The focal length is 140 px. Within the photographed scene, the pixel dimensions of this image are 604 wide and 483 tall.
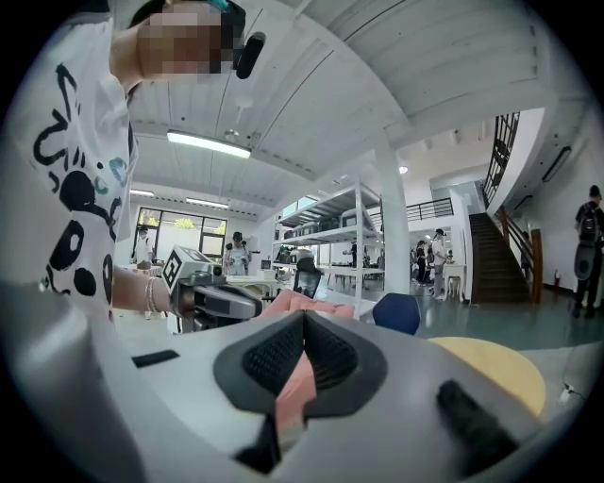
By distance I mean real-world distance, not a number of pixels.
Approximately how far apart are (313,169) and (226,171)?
1890 millimetres

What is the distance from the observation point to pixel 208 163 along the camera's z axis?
7.667 ft

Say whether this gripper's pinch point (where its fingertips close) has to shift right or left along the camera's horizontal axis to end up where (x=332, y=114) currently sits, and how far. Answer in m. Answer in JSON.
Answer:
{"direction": "right", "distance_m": 0.352}

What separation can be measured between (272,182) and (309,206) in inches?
69.30

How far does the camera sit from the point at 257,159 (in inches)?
83.42

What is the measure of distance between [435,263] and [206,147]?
473.9cm

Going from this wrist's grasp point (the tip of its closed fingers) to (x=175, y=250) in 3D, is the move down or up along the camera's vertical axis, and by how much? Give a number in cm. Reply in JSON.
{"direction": "up", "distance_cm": 3.8}

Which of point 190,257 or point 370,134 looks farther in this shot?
point 370,134

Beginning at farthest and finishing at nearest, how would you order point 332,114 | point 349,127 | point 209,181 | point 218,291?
point 209,181 > point 349,127 > point 332,114 > point 218,291

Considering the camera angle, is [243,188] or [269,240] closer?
[243,188]

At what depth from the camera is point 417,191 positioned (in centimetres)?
559.4

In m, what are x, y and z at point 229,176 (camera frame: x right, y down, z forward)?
(-1.745, -1.503, 2.891)

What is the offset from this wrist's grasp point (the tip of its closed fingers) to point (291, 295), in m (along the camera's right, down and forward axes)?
(-0.106, 0.375, 0.976)

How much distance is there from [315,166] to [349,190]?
4.962ft

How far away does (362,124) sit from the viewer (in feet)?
5.02

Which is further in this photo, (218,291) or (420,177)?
(420,177)

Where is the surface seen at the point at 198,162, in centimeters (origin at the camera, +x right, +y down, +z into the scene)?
(-216.2, -160.6, 226.1)

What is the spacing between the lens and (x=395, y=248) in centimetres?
136.9

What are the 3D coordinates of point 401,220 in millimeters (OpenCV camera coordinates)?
(1032, -232, 1350)

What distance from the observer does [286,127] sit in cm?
167.7

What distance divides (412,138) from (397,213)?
1056 millimetres

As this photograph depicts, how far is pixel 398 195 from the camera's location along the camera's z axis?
138.3cm

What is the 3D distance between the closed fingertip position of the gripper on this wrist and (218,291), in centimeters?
15.5

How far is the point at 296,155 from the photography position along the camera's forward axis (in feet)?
7.49

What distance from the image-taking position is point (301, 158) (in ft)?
7.81

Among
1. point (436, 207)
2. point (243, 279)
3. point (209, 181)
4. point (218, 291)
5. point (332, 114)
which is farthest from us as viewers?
point (436, 207)

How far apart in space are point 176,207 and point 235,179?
313.6 centimetres
